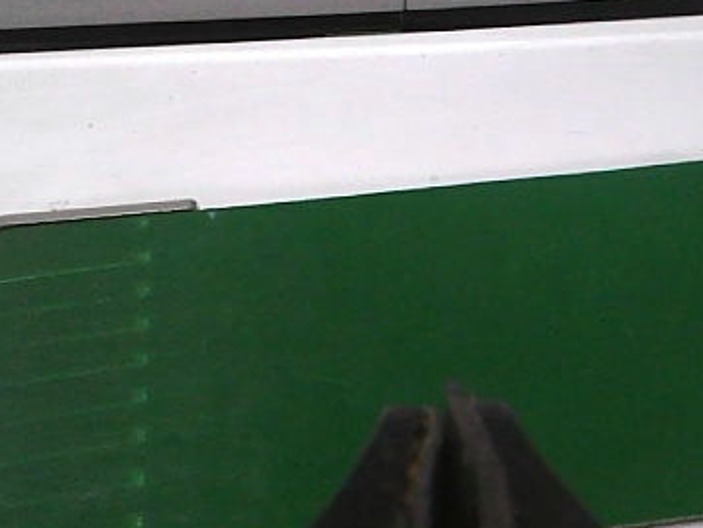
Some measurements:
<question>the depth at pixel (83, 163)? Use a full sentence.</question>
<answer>Pixel (83, 163) lies at roughly 19.4 inches from the camera.</answer>
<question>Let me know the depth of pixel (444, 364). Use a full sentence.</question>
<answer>The depth of pixel (444, 364) is 13.1 inches.</answer>
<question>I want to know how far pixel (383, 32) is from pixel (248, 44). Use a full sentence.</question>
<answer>The straight-line distance between pixel (383, 32) and pixel (248, 44) is 3.1 inches.</answer>
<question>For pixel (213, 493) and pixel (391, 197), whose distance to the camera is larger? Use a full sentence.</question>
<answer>Measured from the camera, the farther of pixel (213, 493) and pixel (391, 197) is pixel (391, 197).</answer>
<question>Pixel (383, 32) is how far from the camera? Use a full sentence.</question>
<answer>In this image, the depth of pixel (383, 32) is roughly 21.9 inches.</answer>
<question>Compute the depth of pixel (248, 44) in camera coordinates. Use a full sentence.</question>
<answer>In this image, the depth of pixel (248, 44) is roughly 21.7 inches.</answer>
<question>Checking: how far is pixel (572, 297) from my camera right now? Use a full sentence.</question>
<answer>Pixel (572, 297) lies at roughly 13.7 inches from the camera.</answer>
